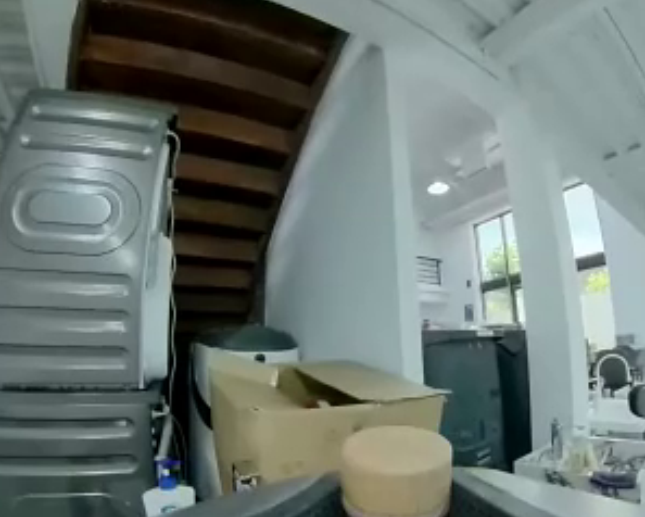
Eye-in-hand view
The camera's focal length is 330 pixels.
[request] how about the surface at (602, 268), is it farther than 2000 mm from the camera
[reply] Yes.
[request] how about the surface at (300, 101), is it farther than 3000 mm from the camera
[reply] No.
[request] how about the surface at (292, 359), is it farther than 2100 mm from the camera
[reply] No.
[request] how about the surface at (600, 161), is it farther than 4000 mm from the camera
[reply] No.
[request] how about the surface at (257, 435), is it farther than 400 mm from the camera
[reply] Yes.
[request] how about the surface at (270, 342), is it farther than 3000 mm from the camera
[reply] No.
